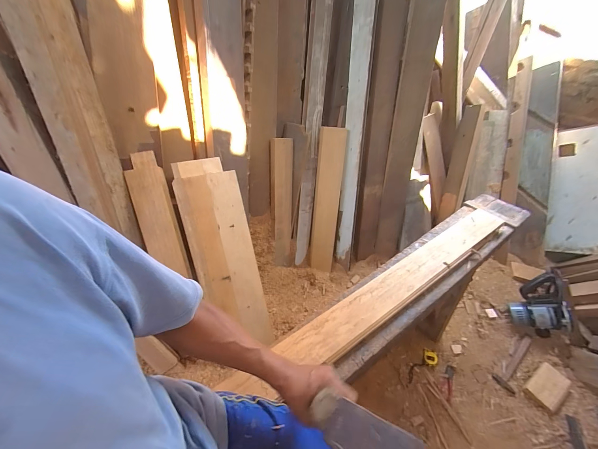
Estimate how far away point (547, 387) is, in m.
1.02
